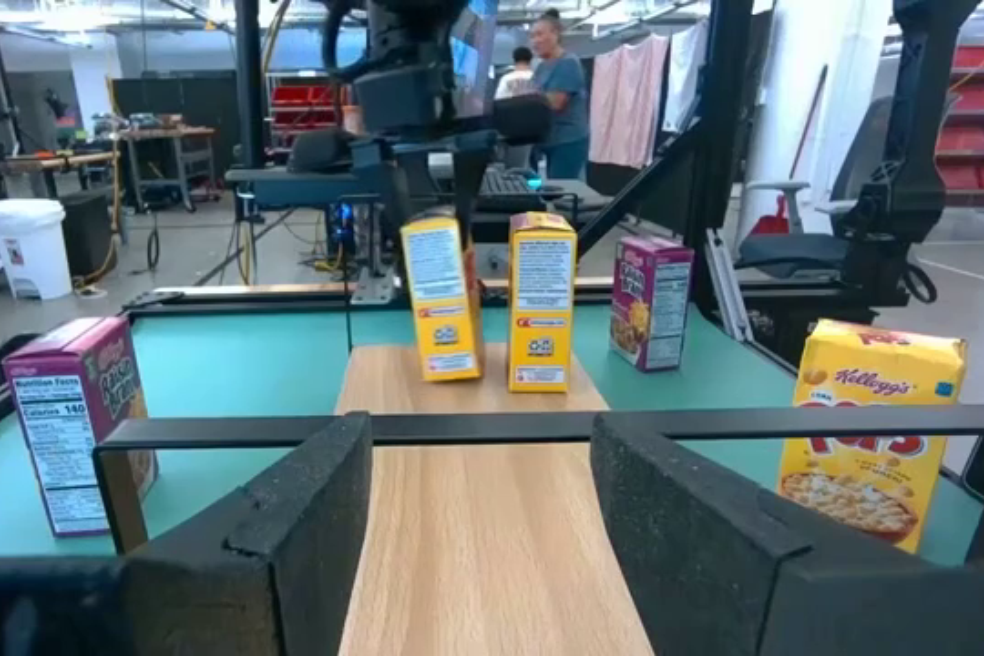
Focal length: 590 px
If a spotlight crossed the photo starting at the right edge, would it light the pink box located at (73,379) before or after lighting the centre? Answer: After
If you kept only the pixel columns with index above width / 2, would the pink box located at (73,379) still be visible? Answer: No
